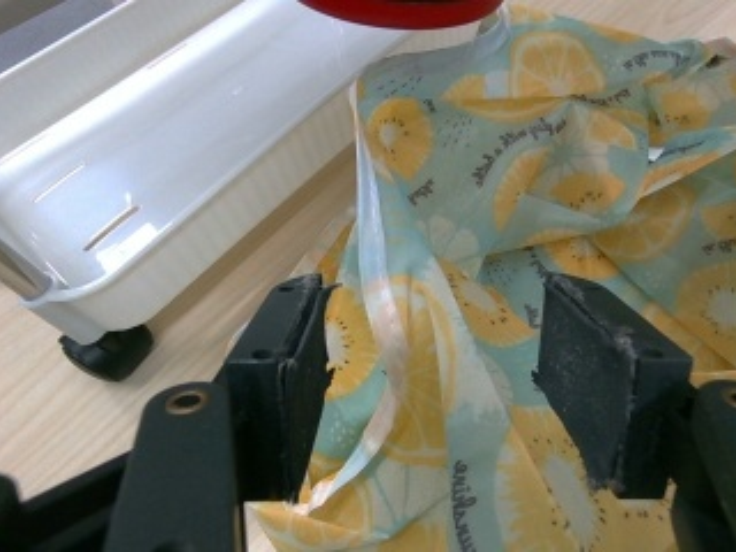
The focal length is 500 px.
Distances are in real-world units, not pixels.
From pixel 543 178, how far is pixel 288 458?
18.7 centimetres

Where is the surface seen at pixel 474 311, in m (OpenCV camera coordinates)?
(0.036, 0.012, 0.167)

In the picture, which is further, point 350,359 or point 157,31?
point 157,31

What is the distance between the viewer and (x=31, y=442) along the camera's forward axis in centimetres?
25.3

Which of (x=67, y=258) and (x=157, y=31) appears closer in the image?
(x=67, y=258)

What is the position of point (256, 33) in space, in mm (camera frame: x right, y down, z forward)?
(-84, -185, 383)

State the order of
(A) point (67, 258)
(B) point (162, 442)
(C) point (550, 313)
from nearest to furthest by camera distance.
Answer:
(B) point (162, 442) → (C) point (550, 313) → (A) point (67, 258)

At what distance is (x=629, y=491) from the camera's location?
7.3 cm

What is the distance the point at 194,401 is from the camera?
0.072 metres

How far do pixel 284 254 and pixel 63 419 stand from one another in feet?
0.452

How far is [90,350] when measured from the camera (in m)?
0.244

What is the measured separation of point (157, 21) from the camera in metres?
0.371

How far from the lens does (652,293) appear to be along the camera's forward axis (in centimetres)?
23.2

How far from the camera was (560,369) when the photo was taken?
9.4 cm

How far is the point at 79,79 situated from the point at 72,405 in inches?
8.94

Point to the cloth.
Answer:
(426, 334)

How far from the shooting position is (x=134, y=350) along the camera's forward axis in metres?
0.256
